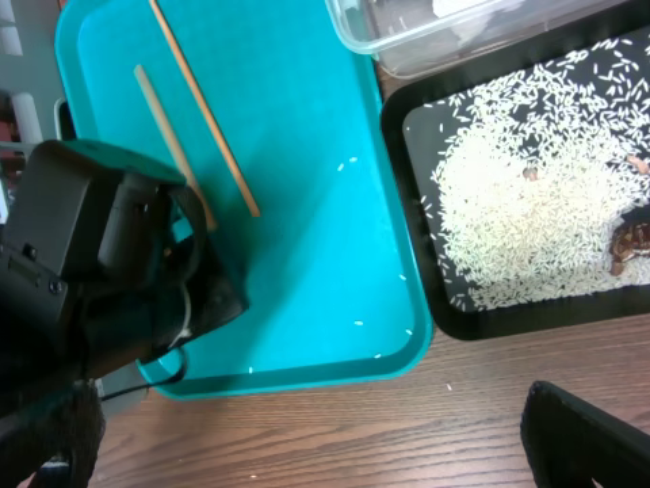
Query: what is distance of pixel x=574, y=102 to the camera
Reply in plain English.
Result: Roughly 305 millimeters.
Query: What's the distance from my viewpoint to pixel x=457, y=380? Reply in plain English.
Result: Pixel x=457, y=380 sits about 358 millimeters away.
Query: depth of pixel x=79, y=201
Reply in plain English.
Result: Roughly 178 millimeters from the viewpoint.
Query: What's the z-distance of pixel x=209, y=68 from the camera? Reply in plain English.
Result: It's roughly 393 millimeters from the lens.
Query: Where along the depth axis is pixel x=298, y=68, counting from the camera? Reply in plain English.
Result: Somewhere near 367 millimeters.
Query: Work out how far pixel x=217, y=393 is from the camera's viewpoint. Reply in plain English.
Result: About 417 millimeters.
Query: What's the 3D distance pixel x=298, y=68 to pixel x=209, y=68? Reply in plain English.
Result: Close to 87 millimeters.
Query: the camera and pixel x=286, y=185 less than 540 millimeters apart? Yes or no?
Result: Yes.
